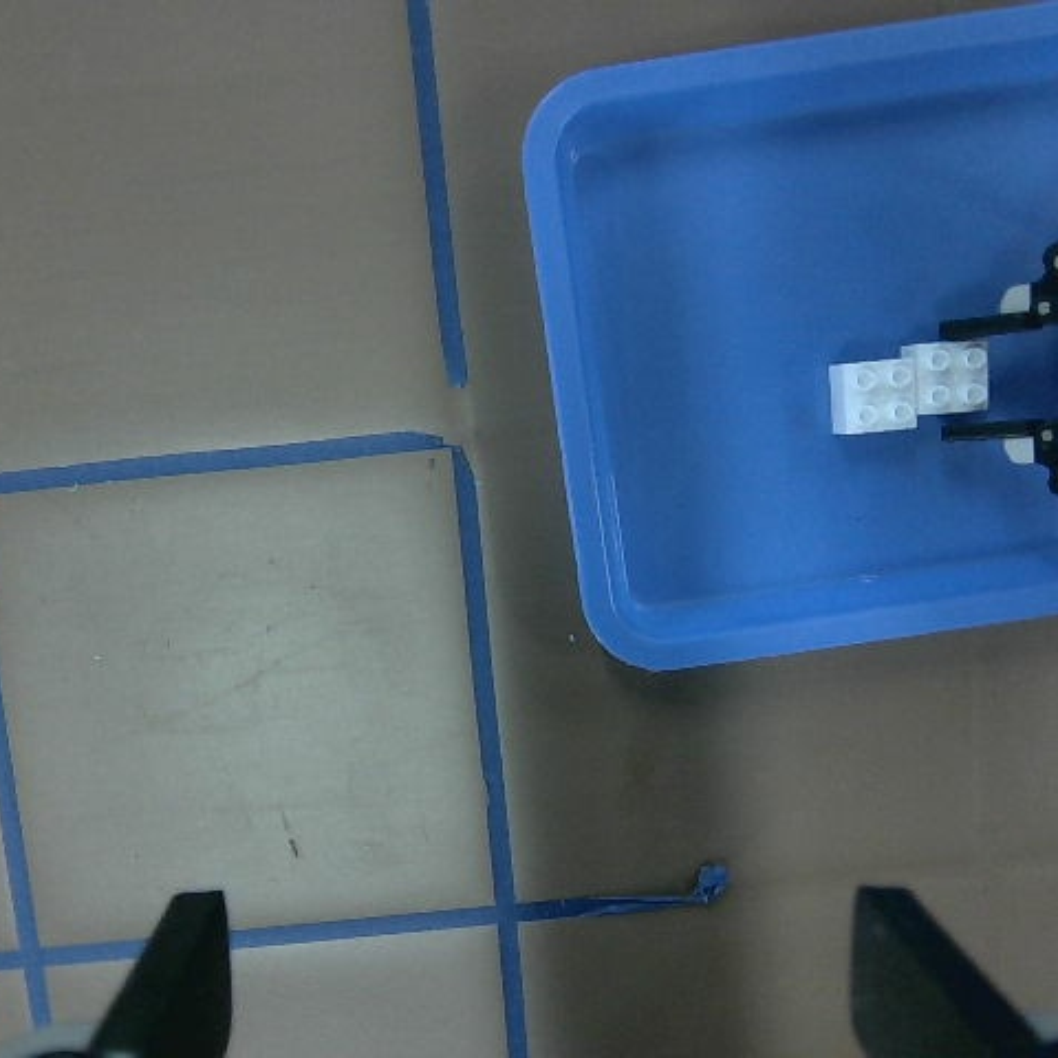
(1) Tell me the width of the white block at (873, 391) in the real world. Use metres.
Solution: 0.037 m
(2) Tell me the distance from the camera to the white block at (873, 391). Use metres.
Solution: 0.462 m
